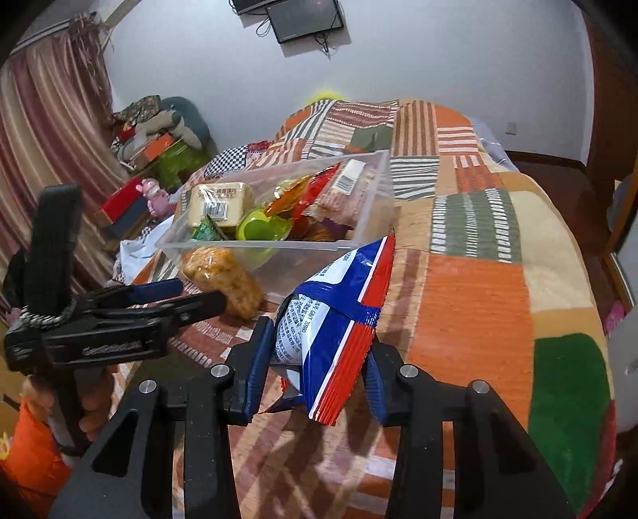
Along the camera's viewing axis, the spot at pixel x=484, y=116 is 42.8 in out.
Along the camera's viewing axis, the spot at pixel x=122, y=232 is 35.6 in out.
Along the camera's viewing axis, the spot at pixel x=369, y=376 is 3.4 in out.
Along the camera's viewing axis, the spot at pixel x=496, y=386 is 4.4 in out.
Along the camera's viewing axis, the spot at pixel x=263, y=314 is 8.8 in out.
